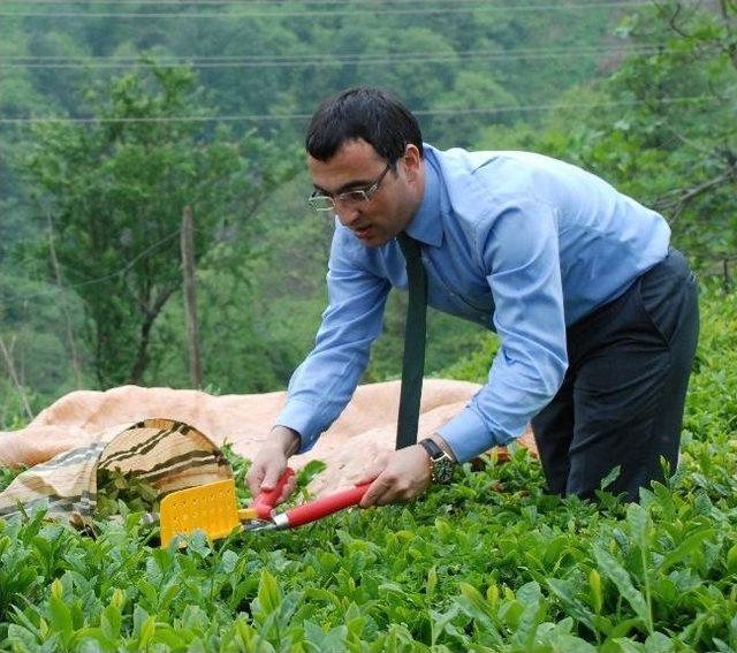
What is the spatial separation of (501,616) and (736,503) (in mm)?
1454

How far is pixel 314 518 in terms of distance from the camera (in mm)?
3711

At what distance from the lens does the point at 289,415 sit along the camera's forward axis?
13.4 feet

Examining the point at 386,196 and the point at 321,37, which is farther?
the point at 321,37

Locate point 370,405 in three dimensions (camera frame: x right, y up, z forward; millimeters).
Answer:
(9, -412, 7117)

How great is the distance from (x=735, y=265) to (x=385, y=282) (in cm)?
790

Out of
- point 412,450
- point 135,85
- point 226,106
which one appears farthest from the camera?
point 226,106

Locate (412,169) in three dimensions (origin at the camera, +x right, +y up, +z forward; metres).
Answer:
(0.12, 0.42, 3.72)

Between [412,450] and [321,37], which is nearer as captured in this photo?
[412,450]

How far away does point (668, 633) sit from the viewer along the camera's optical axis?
265cm

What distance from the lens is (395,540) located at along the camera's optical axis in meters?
3.43

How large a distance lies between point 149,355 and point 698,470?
3048 cm

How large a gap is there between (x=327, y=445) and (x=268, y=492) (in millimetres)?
2888

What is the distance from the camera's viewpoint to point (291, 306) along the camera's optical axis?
39250mm

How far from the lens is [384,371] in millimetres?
35281

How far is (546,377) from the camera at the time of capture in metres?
3.65

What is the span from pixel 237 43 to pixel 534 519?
4580cm

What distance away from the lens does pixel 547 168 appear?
3945 mm

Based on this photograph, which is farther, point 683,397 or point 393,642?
point 683,397

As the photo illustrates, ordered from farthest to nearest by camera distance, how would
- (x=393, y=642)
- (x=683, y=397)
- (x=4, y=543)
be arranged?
(x=683, y=397)
(x=4, y=543)
(x=393, y=642)

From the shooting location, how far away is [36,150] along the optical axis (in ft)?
112

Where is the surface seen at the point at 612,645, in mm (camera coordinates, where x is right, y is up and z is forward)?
(429, -562, 2420)

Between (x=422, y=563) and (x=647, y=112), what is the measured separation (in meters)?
10.2
